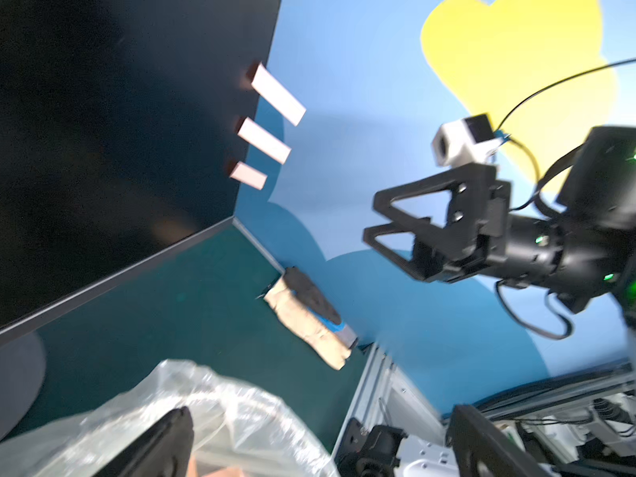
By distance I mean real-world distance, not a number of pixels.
Please determine how far apart point column 550, row 25 and point column 378, row 300 are. Reply in plain English.
That's roughly 0.540 m.
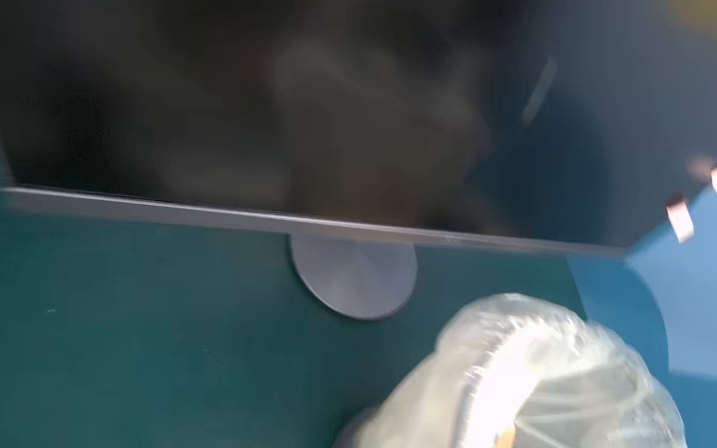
Please determine how far apart point column 308, row 309 and point column 297, row 447 are. Reply in plain English.
That's roughly 0.148 m.
